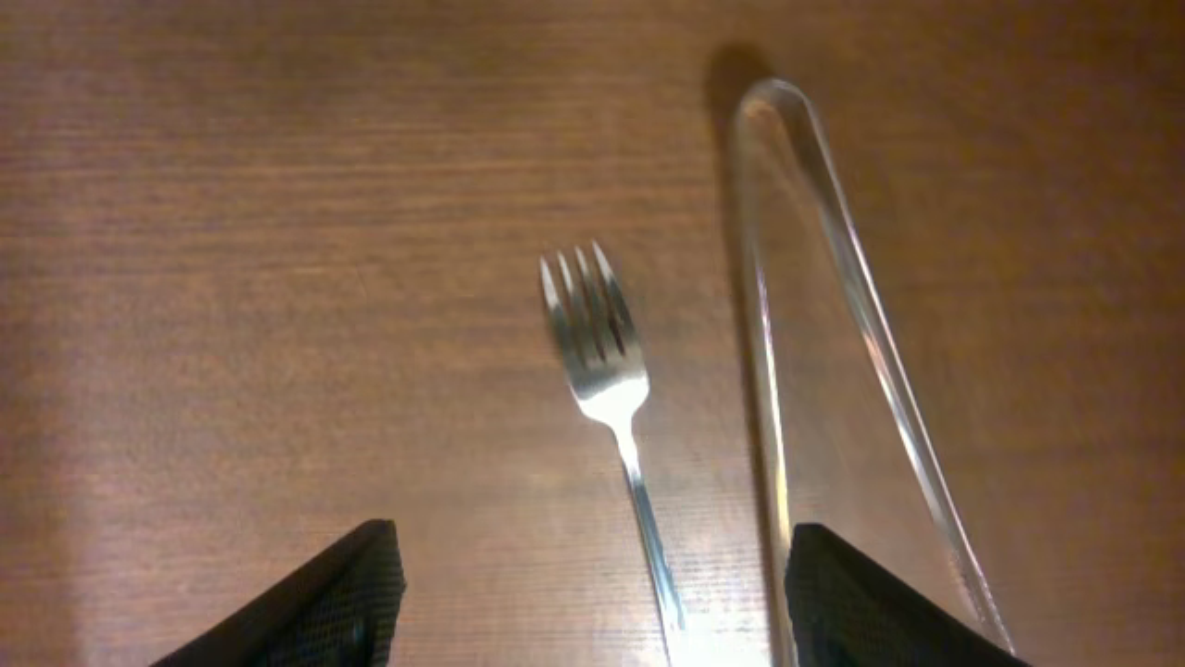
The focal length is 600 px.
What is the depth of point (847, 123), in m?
0.20
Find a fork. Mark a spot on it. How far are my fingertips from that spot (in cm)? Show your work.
Where the fingertips would meet: at (585, 552), depth ≈ 9.5 cm
Fork: at (586, 314), depth ≈ 20.0 cm
Ahead = object depth - fingertip depth = 20.0 - 9.5 = 10.5 cm
Right of the fingertips ≈ 0.0 cm
Down from the fingertips ≈ -4.1 cm
Straight-line distance = sqrt(ahead^2 + right^2 + down^2) = sqrt(10.5^2 + 0.0^2 + (-4.1)^2) = 11.3 cm
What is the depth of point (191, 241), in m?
0.19
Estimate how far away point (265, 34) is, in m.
0.18
